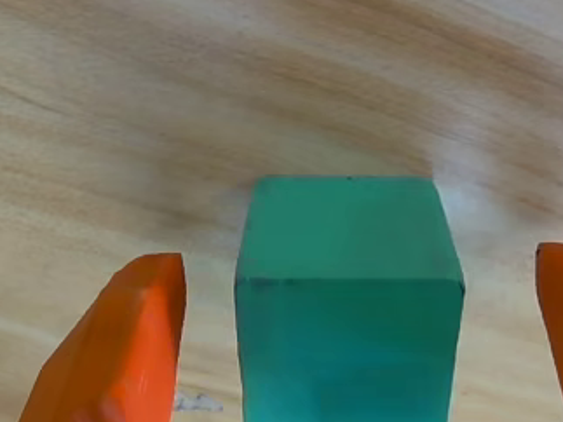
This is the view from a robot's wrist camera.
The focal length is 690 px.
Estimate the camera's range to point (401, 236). It's roughly 125 mm from the lens.
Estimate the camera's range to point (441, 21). It's roughly 135 mm from the lens.
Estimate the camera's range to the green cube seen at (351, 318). It's roughly 118 mm from the lens.
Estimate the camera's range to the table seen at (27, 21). It's roughly 140 mm from the lens.
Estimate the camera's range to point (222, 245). It's roughly 162 mm from the lens.
